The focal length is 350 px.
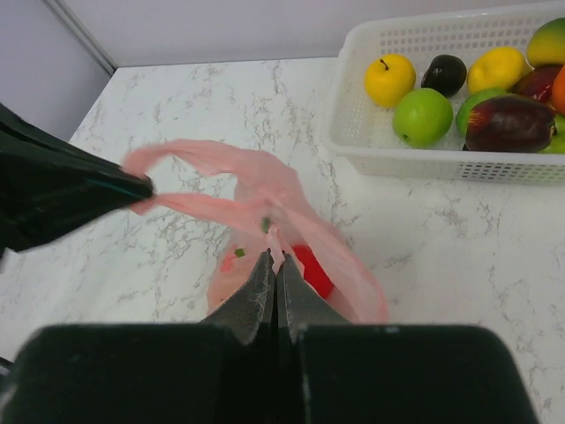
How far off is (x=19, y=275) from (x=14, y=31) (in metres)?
0.530

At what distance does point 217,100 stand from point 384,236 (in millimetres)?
465

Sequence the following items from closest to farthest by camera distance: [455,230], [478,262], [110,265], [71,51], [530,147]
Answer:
[530,147], [478,262], [455,230], [110,265], [71,51]

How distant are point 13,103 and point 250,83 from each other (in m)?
0.538

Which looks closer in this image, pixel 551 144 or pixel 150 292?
pixel 551 144

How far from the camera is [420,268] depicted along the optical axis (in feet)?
1.472

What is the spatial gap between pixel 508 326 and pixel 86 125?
3.041 ft

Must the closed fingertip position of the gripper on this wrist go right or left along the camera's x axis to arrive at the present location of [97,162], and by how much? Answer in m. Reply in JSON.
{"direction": "left", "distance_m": 0.113}

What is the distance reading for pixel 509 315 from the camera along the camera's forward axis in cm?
39.4

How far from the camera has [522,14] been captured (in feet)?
1.548

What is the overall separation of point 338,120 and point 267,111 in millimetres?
220

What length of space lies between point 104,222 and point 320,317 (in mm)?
677

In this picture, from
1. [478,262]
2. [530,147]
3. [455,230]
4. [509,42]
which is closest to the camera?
[530,147]

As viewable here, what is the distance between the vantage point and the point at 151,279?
565 millimetres

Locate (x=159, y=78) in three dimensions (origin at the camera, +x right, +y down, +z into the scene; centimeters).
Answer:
(-29.9, -33.1, 84.4)

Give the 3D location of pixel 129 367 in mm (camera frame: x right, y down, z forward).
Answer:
(-14, 14, 32)

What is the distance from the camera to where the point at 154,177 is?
0.679m

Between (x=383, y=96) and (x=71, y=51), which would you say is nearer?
(x=383, y=96)

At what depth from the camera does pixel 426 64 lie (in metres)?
0.566

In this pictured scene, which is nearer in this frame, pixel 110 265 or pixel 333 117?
pixel 333 117

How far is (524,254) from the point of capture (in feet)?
1.376

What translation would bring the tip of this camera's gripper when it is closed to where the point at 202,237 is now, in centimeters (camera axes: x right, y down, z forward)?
(-12.9, 2.0, 42.7)

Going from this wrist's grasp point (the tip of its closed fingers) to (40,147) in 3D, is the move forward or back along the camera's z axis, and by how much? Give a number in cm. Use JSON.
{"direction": "forward", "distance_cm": 4.5}

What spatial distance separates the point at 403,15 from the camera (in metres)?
0.600

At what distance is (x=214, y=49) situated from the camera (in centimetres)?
79.7

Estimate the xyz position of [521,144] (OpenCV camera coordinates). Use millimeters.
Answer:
(260, -74, 370)

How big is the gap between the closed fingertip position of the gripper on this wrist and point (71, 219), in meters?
0.150
